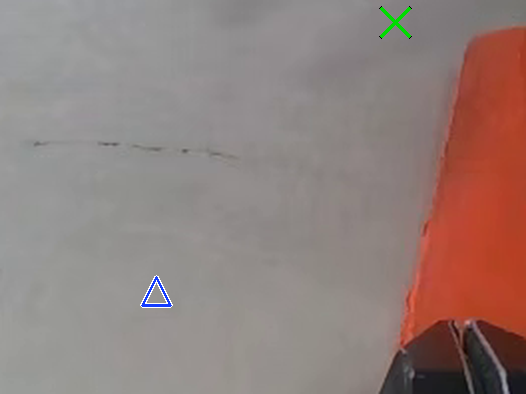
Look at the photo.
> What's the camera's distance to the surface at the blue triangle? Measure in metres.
0.120 m
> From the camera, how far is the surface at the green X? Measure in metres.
0.165 m
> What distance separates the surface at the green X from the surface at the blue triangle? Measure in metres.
0.080 m
